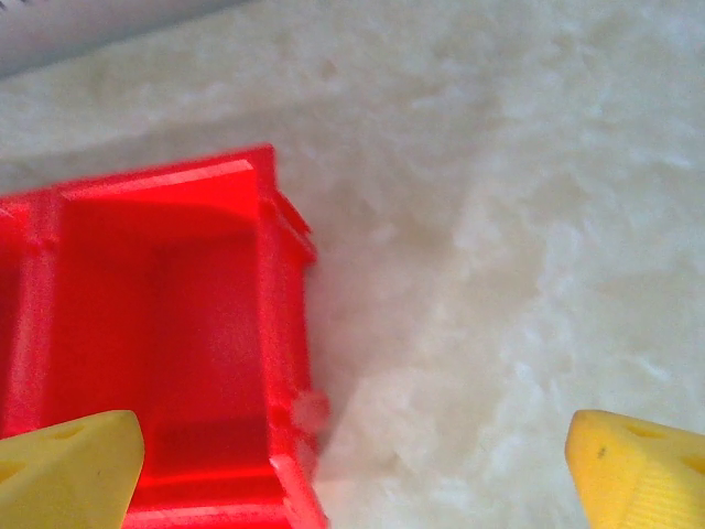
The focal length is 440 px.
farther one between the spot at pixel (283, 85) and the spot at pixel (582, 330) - The spot at pixel (283, 85)
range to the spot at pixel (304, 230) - 246mm
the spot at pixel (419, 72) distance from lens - 293mm
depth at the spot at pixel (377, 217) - 270mm
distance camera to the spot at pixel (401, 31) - 304mm
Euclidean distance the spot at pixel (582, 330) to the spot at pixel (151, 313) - 254mm
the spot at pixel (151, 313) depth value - 272mm
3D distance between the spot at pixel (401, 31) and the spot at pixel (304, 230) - 169mm
